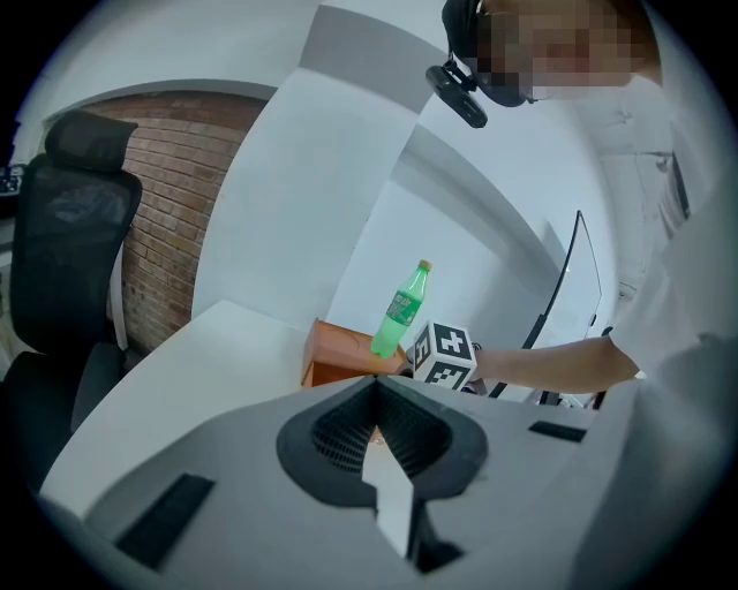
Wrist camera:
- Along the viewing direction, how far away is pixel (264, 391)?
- 0.239m.
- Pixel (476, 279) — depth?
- 0.786m, roughly.
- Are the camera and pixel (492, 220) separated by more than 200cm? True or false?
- false
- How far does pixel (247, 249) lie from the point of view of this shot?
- About 0.392m from the camera.
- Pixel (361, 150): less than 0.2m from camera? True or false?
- false
